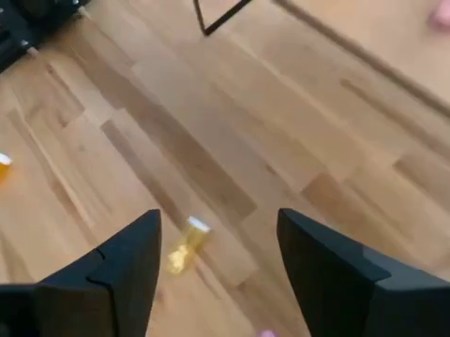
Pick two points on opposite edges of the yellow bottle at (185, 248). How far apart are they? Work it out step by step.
Physical size ≈ 6.6 cm
Edges: (173, 273), (201, 221)
Size in the image = √((201 - 173)² + (273 - 221)²) = 59 px
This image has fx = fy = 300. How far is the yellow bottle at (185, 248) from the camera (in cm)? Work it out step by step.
Depth = focal length × physical size / size in the image = 300 × 6.6 / 59 = 33.6 cm
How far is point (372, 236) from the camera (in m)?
0.312
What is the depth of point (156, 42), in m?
0.453
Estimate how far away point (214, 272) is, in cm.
33.1
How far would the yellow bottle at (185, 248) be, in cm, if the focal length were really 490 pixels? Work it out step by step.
Depth = focal length × physical size / size in the image = 490 × 6.6 / 59 = 54.8 cm
